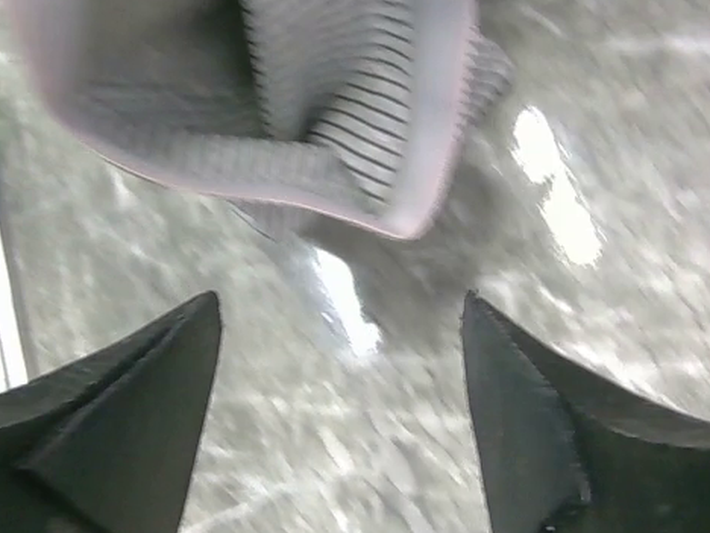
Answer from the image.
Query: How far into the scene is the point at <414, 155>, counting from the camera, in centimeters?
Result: approx. 19.5 cm
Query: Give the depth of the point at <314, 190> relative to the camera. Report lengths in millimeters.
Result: approx. 195 mm
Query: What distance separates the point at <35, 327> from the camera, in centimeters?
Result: approx. 39.0 cm
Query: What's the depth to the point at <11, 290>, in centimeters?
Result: approx. 40.0 cm
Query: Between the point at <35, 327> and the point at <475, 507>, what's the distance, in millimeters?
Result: approx. 294 mm
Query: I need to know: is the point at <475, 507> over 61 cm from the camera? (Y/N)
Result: N
